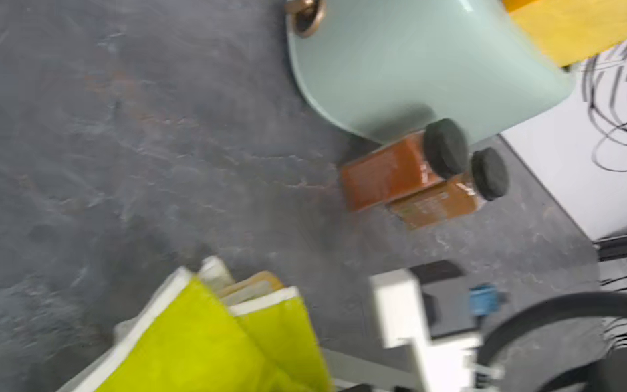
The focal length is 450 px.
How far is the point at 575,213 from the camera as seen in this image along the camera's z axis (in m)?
0.812

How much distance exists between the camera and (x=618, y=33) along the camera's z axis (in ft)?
1.099

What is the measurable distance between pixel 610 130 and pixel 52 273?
2.373ft

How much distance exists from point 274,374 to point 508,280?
16.63 inches

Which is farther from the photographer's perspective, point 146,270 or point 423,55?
point 423,55

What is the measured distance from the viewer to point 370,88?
1.151ft

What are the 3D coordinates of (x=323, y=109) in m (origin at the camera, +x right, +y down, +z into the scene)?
(0.010, -0.066, 0.377)

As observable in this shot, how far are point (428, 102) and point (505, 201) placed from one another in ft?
1.035

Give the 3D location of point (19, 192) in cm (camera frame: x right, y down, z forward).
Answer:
(-15.0, -0.1, 24.0)

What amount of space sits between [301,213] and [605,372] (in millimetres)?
230

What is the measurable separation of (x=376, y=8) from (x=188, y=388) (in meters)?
0.248

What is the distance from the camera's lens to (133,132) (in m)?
0.288

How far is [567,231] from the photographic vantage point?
75.2cm

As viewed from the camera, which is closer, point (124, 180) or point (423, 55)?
point (124, 180)

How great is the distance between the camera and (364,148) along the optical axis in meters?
0.433

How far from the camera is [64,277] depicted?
0.242m

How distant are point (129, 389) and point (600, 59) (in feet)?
2.089

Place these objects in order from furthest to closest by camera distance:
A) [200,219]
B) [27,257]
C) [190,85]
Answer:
1. [190,85]
2. [200,219]
3. [27,257]

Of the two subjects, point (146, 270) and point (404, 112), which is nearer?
point (146, 270)

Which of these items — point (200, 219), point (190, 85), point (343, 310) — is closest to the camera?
point (200, 219)

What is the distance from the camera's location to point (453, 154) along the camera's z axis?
1.115 ft

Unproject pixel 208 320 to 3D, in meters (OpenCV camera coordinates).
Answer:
(-0.053, 0.060, 0.229)

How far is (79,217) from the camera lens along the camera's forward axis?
255mm
